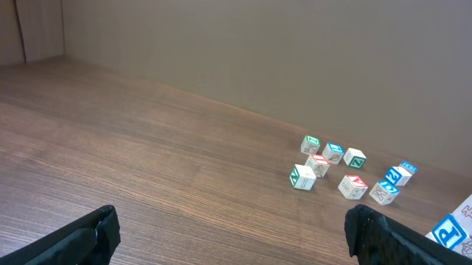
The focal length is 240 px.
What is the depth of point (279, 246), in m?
0.291
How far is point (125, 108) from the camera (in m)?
0.474
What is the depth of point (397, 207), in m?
0.429
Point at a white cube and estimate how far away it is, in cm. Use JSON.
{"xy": [352, 187], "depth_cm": 40.6}
